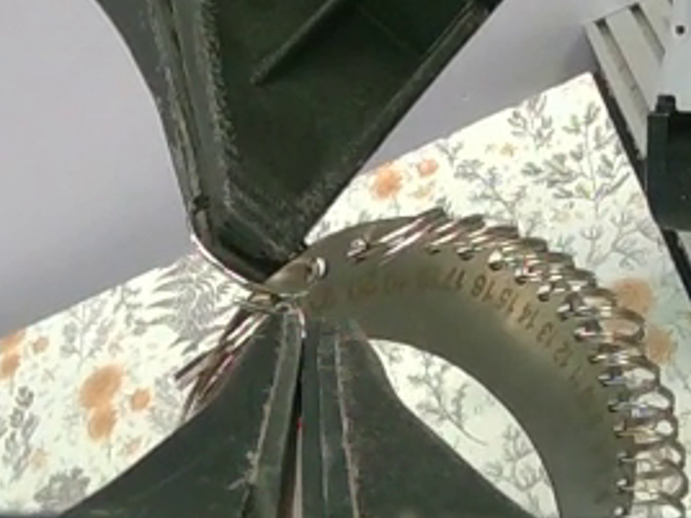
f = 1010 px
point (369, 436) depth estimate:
10 centimetres.
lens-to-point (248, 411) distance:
10 centimetres.
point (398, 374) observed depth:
71 centimetres.
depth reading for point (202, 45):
17 centimetres.
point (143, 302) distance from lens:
92 centimetres.
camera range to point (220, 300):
86 centimetres.
